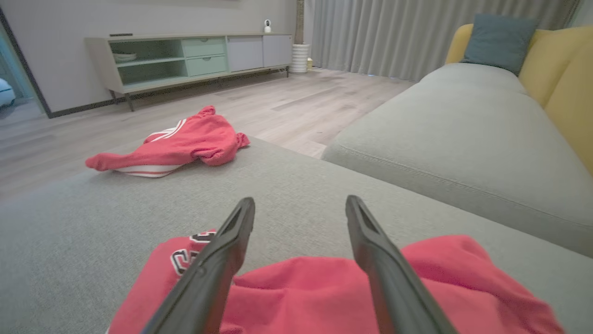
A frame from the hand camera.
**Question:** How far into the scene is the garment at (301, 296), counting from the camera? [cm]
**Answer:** 13.3 cm

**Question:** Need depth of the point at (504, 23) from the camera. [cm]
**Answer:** 178.1 cm

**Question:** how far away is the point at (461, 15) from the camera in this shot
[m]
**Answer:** 2.573 m

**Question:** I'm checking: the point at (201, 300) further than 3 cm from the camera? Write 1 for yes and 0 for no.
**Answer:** 1

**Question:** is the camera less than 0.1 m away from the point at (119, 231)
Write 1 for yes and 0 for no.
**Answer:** 0

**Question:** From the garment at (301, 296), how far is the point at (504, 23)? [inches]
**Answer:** 109.1 in

